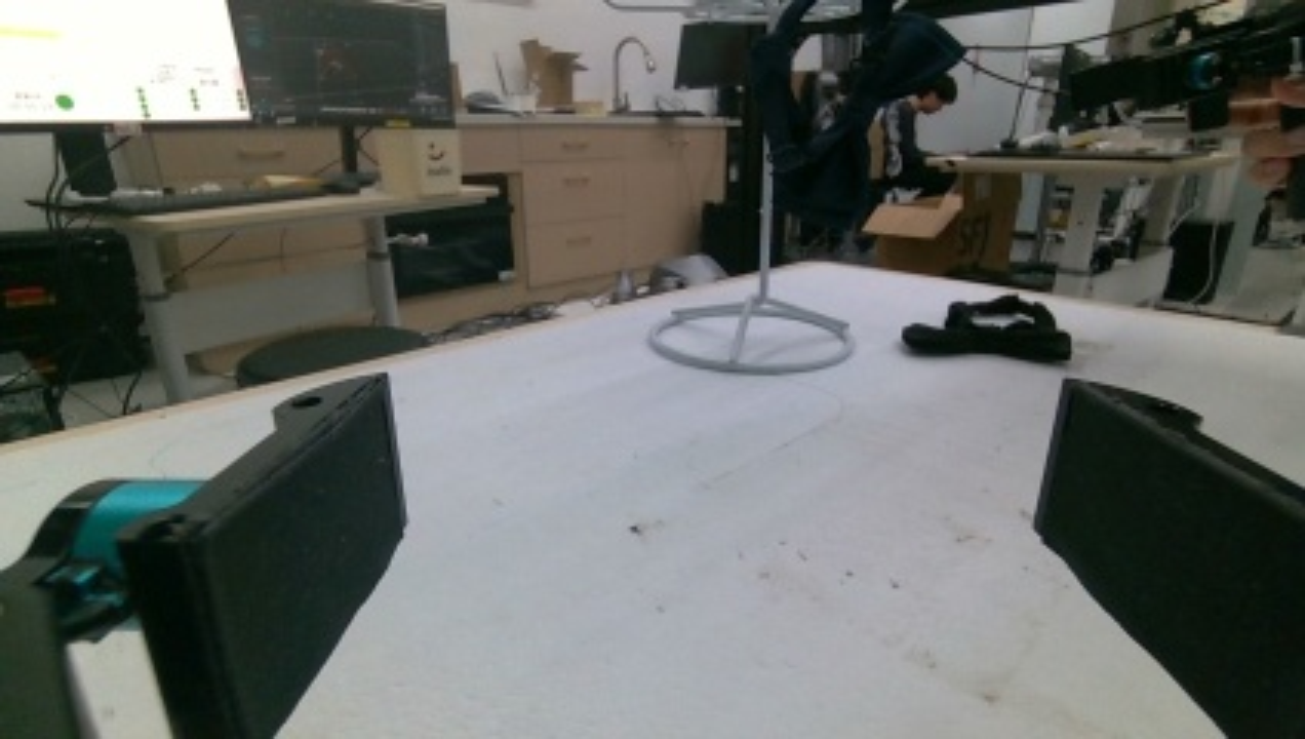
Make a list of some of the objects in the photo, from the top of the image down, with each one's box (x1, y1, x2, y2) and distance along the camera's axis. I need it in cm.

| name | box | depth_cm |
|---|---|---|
| computer monitor | [0, 0, 249, 132] | 133.2 |
| computer monitor | [228, 0, 452, 126] | 164.1 |
| computer monitor | [674, 22, 763, 89] | 301.8 |
| cardboard box | [520, 40, 585, 108] | 295.1 |
| cardboard box | [372, 129, 462, 197] | 151.0 |
| cardboard box | [862, 172, 1022, 274] | 220.3 |
| gray metal stand | [649, 172, 856, 376] | 45.6 |
| wooden drawer cabinet | [526, 219, 625, 286] | 302.8 |
| black computer tower | [0, 228, 148, 385] | 204.6 |
| black strap | [902, 296, 1071, 363] | 42.0 |
| black round stool | [237, 326, 428, 388] | 115.8 |

